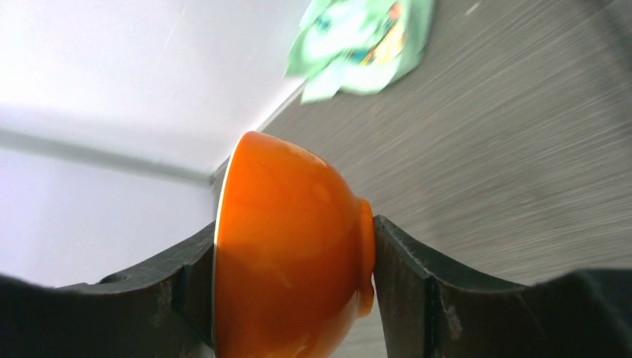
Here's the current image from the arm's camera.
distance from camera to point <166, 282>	73 millimetres
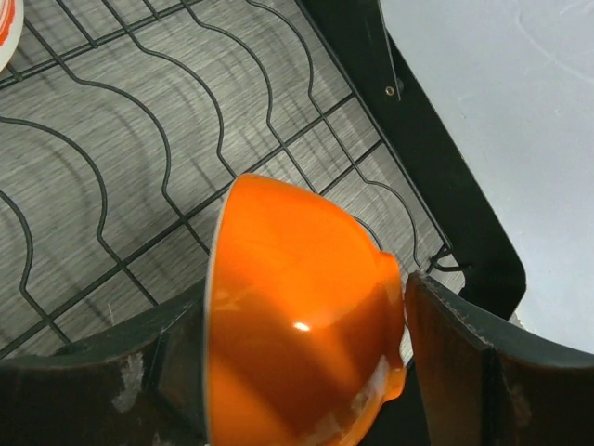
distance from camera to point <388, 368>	125 millimetres
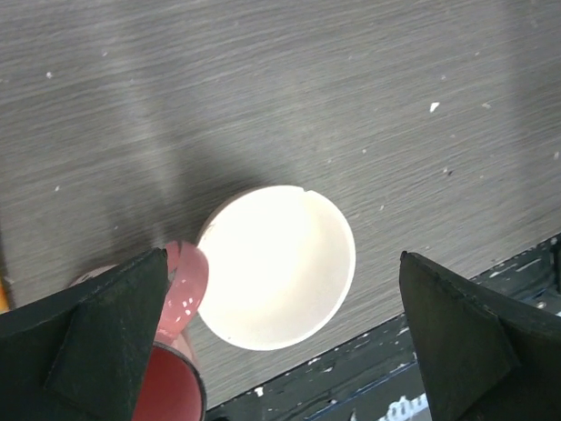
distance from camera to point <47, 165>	259 millimetres
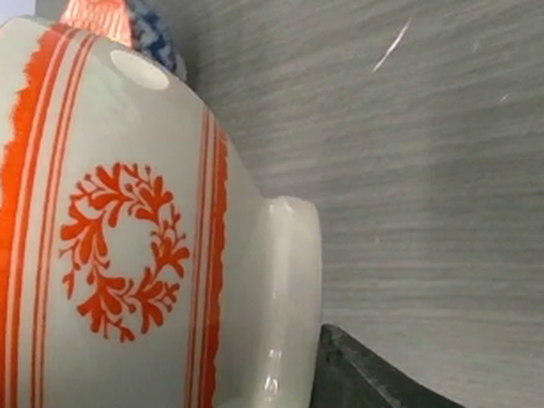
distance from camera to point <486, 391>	281 millimetres
